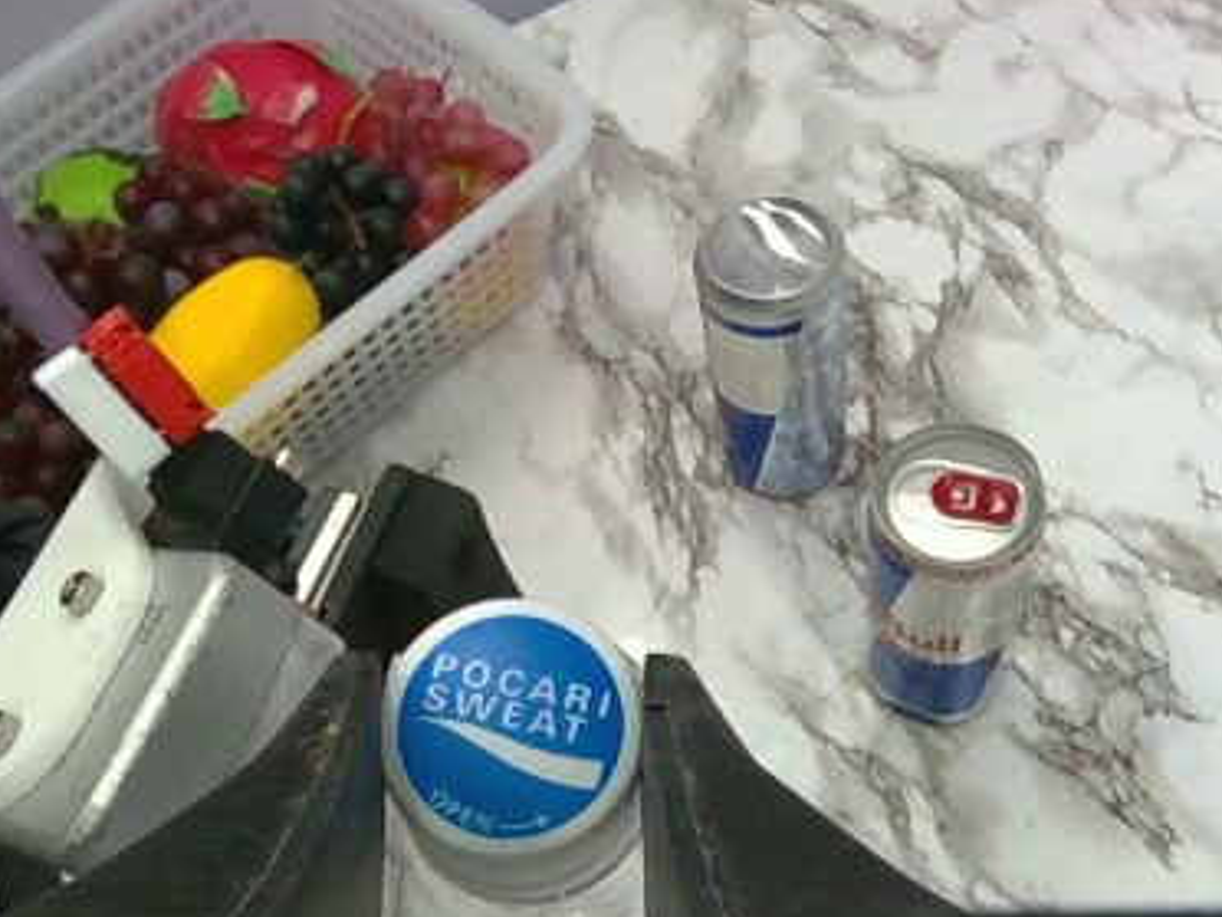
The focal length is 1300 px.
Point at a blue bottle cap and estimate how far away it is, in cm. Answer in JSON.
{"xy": [510, 708], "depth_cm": 12.9}
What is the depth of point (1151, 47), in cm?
63.8
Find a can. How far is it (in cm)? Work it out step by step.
Pixel: (773, 258)
Endpoints: (707, 348), (845, 348)
Span in the image = 845 − 707 = 138 px
Real span ≈ 5.0 cm
Distance from the camera = focal length × real span / span in the image = 1300 × 5.0 / 138 = 47.1 cm
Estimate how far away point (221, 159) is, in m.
0.597
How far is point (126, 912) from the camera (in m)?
0.075
